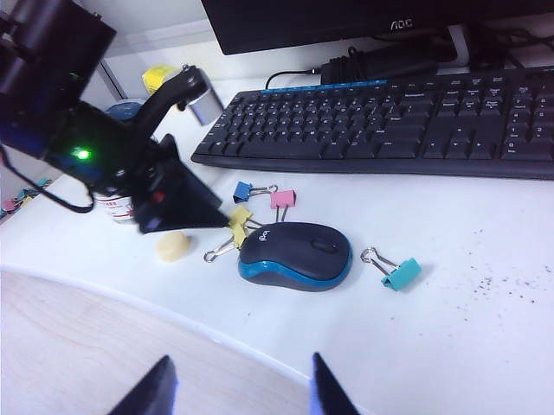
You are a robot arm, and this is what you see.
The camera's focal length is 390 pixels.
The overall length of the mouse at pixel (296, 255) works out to 9.5 centimeters.
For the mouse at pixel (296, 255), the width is 5.4 centimeters.
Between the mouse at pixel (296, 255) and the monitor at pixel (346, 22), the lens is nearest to the mouse.
